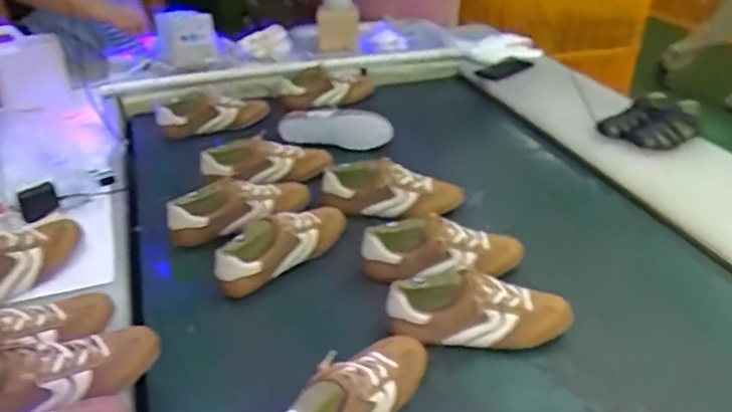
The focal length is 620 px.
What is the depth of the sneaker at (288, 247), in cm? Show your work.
Edge pixels: (215, 277), (338, 209)
Real span parallel to the image plane ≈ 21.3 cm
Span in pixels = √((338 - 215)² + (277 - 209)²) = 141 px
Distance = focal length · real span / span in pixels = 620 · 21.3 / 141 = 93.7 cm
